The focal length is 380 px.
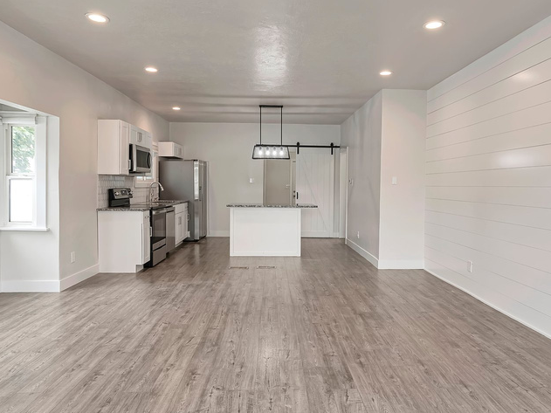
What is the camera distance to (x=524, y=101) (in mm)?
3420

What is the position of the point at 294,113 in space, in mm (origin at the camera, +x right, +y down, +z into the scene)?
(393, -1853, 7469)

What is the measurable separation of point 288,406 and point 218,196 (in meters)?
6.96

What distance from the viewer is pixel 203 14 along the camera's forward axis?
125 inches

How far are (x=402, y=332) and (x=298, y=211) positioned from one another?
3.60 m

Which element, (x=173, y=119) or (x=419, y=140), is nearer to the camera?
(x=419, y=140)

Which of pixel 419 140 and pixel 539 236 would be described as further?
pixel 419 140

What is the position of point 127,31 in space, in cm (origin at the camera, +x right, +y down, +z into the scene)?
(-138, -165, 356)

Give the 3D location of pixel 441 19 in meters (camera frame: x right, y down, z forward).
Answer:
(1.44, -1.62, 3.17)

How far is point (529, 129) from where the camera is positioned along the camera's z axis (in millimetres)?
3351

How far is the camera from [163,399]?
7.66 ft

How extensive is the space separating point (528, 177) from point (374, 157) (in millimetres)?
2749

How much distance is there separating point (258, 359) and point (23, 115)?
374cm

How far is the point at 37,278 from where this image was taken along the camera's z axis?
14.8 feet

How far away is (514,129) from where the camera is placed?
3.55 meters

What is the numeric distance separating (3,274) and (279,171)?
562 cm

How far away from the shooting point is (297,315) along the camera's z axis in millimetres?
3713

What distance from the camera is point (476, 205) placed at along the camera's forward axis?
4216 mm

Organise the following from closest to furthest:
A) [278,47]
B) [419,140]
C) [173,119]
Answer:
[278,47] < [419,140] < [173,119]

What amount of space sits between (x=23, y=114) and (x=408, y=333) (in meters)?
4.60

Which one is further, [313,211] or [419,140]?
[313,211]

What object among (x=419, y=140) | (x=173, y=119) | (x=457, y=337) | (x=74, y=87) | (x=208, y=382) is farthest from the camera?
(x=173, y=119)

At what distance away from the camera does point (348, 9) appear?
119 inches
